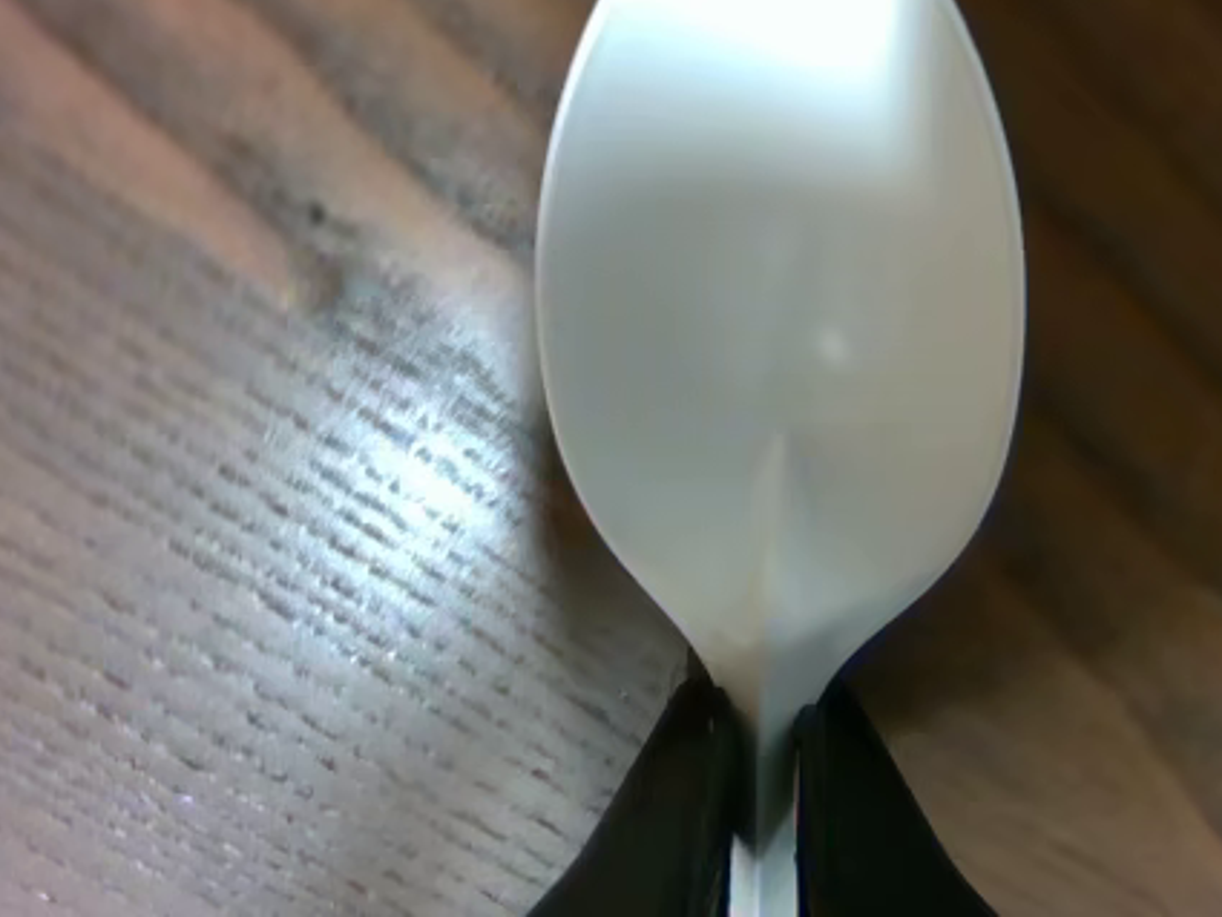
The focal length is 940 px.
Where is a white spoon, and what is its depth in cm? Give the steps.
Position in the image: (783, 225)
Opposite edges: (547, 399), (1013, 399)
Size in pixels = 1013 - 547 = 466 px
Actual size ≈ 4.0 cm
Depth = focal length * actual size / size in pixels = 940 * 4.0 / 466 = 8.1 cm
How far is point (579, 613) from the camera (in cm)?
9.3
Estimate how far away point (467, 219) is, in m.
0.080
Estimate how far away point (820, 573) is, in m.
0.082
